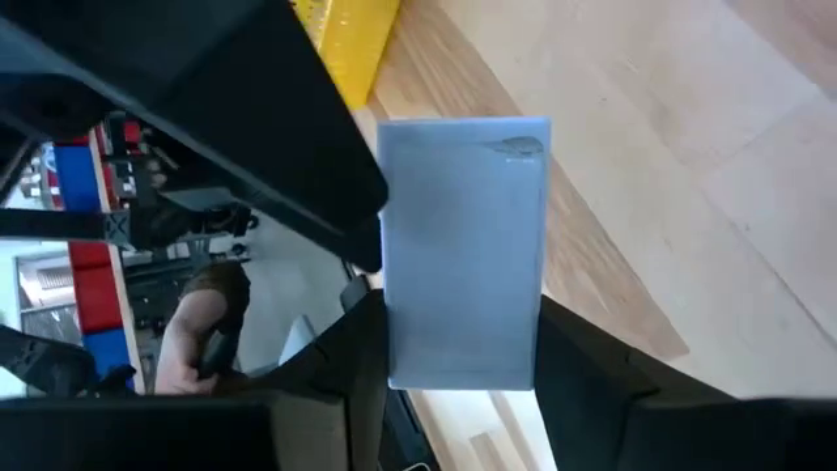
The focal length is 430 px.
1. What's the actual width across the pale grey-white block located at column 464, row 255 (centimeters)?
3.3 cm.
